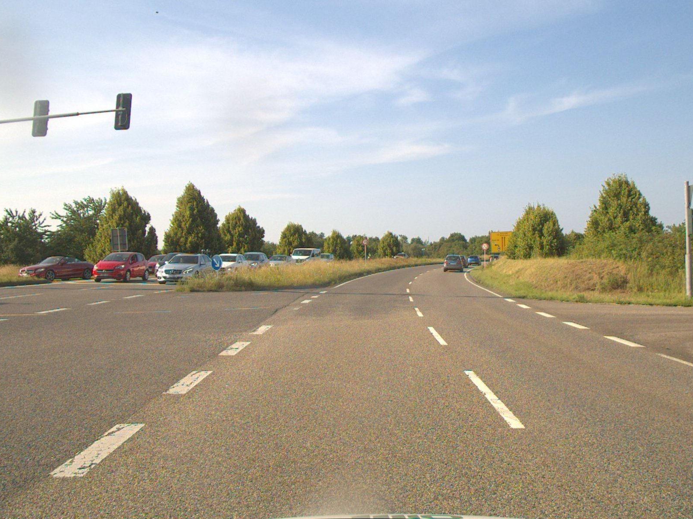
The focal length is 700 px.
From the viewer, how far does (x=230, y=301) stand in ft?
75.0

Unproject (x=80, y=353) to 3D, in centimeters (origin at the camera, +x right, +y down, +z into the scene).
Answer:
(-407, 137, 1085)

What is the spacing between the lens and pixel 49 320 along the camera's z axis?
1608 cm

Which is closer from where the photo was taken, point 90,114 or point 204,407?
point 204,407

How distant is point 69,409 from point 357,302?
653 inches

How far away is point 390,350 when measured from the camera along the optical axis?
11207 millimetres

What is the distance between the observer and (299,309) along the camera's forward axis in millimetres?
19626

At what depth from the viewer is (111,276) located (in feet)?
115

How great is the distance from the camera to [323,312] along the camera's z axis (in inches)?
747

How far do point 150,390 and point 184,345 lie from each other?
374 centimetres

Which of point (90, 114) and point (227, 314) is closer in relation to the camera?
point (227, 314)

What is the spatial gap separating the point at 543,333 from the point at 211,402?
8.83 meters

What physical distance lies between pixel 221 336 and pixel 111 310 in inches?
272

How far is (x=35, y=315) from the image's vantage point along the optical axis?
17.1m

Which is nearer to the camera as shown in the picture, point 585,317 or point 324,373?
point 324,373

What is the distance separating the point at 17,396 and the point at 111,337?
5.33 m

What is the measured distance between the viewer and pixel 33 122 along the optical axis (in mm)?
28557

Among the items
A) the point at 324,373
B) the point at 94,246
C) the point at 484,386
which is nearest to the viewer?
the point at 484,386

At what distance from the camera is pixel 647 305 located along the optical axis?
23.4 meters

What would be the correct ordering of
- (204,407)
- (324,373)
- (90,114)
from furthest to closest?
(90,114) > (324,373) > (204,407)

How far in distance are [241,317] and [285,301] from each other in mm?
5917

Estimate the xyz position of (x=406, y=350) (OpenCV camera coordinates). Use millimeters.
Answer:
(989, 1424, 11507)

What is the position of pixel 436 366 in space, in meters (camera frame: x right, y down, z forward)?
(1.26, 1.43, 9.78)
